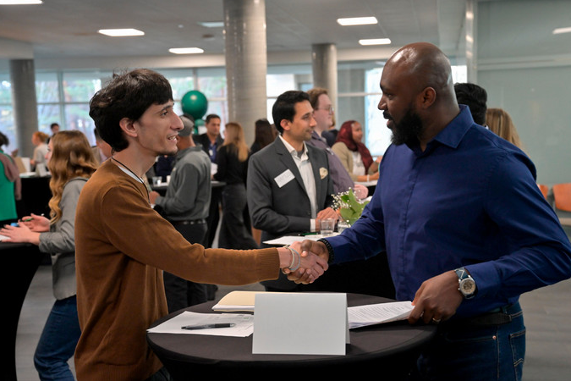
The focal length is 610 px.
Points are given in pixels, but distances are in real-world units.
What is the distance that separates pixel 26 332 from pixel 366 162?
177 inches

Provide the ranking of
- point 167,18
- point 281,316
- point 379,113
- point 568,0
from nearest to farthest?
1. point 281,316
2. point 568,0
3. point 167,18
4. point 379,113

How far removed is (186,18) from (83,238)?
11.3 metres

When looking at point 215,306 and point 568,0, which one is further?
point 568,0

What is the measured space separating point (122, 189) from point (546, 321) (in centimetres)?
449

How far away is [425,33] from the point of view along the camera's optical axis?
51.8ft

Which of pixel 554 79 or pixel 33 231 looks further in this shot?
pixel 554 79

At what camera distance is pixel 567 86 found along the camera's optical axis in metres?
8.08

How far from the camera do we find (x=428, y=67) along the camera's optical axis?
173cm

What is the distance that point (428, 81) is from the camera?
173cm

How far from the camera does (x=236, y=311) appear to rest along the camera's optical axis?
1919 mm

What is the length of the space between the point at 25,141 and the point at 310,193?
13861 mm

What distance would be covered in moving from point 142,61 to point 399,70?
18.4 meters

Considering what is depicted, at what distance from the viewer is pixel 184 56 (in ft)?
62.4

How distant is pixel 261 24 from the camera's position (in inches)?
367

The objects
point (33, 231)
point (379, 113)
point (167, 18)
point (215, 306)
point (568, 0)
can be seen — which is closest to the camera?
point (215, 306)

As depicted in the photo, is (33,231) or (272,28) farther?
(272,28)

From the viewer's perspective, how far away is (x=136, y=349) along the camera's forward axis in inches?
68.5

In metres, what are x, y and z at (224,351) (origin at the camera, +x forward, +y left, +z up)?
(1.52, 0.15, -0.40)

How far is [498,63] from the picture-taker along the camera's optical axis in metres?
8.34

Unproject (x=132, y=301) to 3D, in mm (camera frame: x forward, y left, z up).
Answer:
(1733, 433, -315)

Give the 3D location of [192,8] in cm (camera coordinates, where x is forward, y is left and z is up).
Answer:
(1133, 172, 337)

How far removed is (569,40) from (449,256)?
24.3 ft
